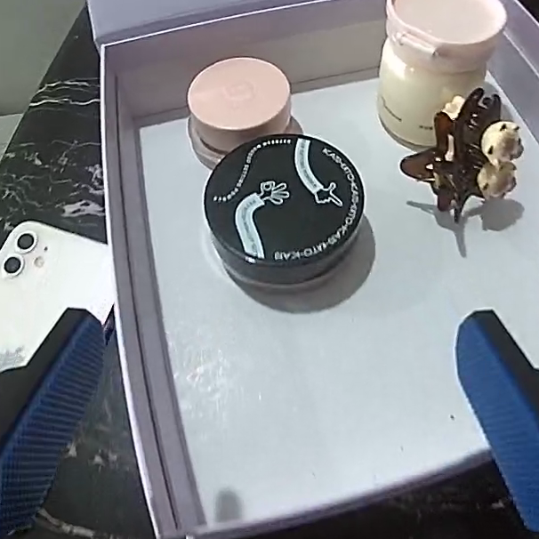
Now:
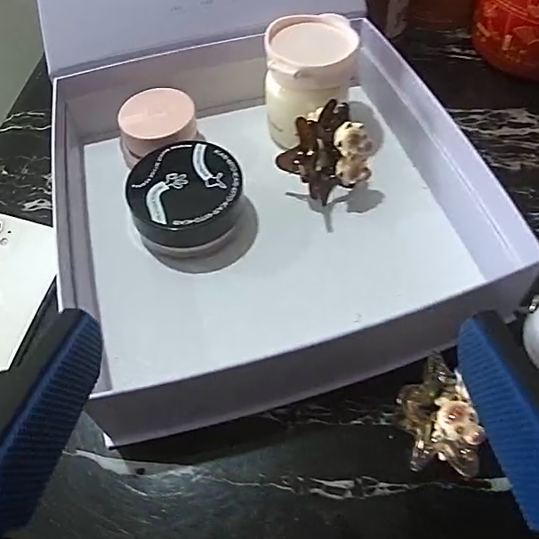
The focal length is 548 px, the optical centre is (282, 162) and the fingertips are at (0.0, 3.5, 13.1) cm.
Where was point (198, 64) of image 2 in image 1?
[294, 28]
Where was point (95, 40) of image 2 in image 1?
out of view
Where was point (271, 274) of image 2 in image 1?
[394, 314]
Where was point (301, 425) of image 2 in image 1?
[432, 513]
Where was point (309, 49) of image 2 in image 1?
[450, 20]
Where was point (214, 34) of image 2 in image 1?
out of view
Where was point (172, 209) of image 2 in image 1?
[271, 234]
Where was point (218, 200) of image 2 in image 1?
[333, 223]
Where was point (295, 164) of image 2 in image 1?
[428, 170]
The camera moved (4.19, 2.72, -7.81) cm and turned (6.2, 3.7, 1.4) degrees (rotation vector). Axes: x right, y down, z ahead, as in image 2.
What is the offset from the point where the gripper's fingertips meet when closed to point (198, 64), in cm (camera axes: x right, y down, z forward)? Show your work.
Match in image 1: (294, 28)
Lens distortion: small
Without the rotation = (294, 28) rotated by (-6.2, -3.7, -1.4) degrees = (256, 90)
Disparity in x = 256 - 198 = 58 px
Pixels from centre = 256 - 282 = -26 px
Depth = (focal length · move right - pixels from centre · move ahead) / disparity = (548 · 4.19 - (-26) · (-7.81)) / 58 = (2296.12 - 203.06) / 58 = 2093.06 / 58 = 36.1 cm
Right of the camera ≈ -5.7 cm
Down from the camera ≈ -6.6 cm
From the fingertips = (right, down, depth) - fingertips = (-5.7, -6.6, 36.1) - (0.0, 3.5, 13.1) = (-5.7, -10.1, 23.0) cm
Would the fingertips close on that exact spot? no
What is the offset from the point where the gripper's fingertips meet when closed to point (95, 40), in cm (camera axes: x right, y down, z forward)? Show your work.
Match in image 1: out of view, so can't triangulate
Depth ≈ 34.0 cm
Right of the camera ≈ -12.3 cm
Down from the camera ≈ -8.1 cm
From the fingertips = (right, down, depth) - fingertips = (-12.3, -8.1, 34.0) - (0.0, 3.5, 13.1) = (-12.3, -11.6, 20.9) cm
Would the fingertips close on that exact spot? no
